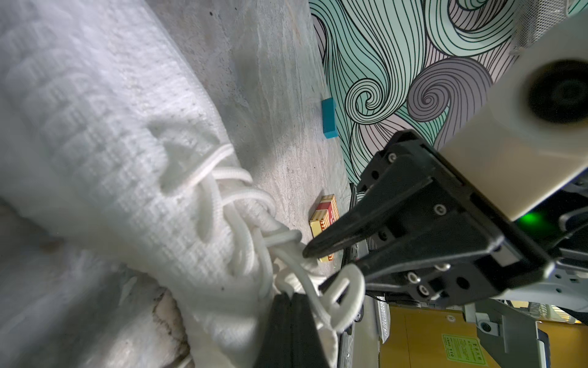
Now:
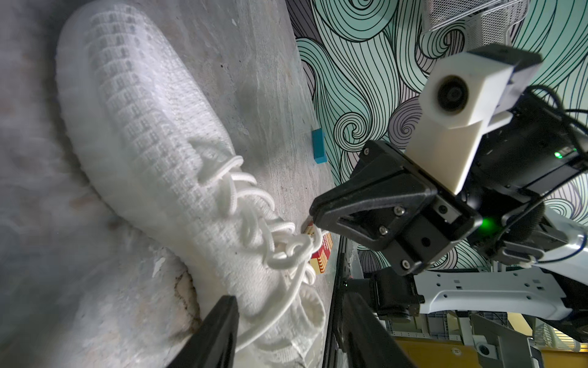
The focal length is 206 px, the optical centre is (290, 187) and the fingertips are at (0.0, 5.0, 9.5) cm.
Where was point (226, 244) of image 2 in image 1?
[209, 278]
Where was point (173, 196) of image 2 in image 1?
[121, 214]
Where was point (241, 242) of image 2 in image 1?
[229, 272]
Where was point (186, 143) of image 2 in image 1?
[140, 128]
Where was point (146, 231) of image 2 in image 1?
[98, 254]
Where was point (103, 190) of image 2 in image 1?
[17, 201]
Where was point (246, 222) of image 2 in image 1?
[237, 244]
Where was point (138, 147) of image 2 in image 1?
[55, 137]
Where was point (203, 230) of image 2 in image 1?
[173, 262]
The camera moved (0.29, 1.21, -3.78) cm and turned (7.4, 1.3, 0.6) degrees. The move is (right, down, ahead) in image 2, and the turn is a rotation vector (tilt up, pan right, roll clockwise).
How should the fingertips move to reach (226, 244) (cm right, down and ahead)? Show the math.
In image 1: (209, 278)
Lens distortion: small
Corrected for the turn = (209, 278) rotated by (-7.4, -1.3, -0.6) degrees = (199, 314)
Shift in y = 314 - 244 = 70 px
Pixels from centre = 314 - 187 = 127 px
Depth = (focal length * move down - pixels from centre * move ahead) / shift = (206 * 1.21 - 127 * (-3.78)) / 70 = (249.26 - (-480.06)) / 70 = 729.32 / 70 = 10.4 cm
Right of the camera ≈ -3.2 cm
Down from the camera ≈ 2.7 cm
From the fingertips = (right, down, depth) - fingertips = (-3.2, 2.7, 10.4) - (0.0, 5.0, 9.5) = (-3.2, -2.3, 0.9) cm
If I closed now, would that point be between the fingertips? no
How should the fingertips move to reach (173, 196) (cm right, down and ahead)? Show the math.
In image 1: (121, 214)
Lens distortion: small
Corrected for the turn = (121, 214) rotated by (-7.4, -1.3, -0.6) degrees = (109, 244)
Shift in x = 109 - 173 = -64 px
Pixels from centre = 109 - 290 = -181 px
Depth = (focal length * move right - pixels from centre * move ahead) / shift = (206 * 0.29 - (-181) * (-3.78)) / (-64) = (59.74 - 684.18) / (-64) = -624.44 / (-64) = 9.8 cm
Right of the camera = (x - centre x) * depth / focal length = (173 - 290) * 9.8 / 206 = -5.6 cm
Down from the camera = (y - centre y) * depth / focal length = (196 - 187) * 9.8 / 206 = 0.4 cm
From the fingertips = (right, down, depth) - fingertips = (-5.6, 0.4, 9.8) - (0.0, 5.0, 9.5) = (-5.6, -4.6, 0.3) cm
If I closed now, would that point be between the fingertips? no
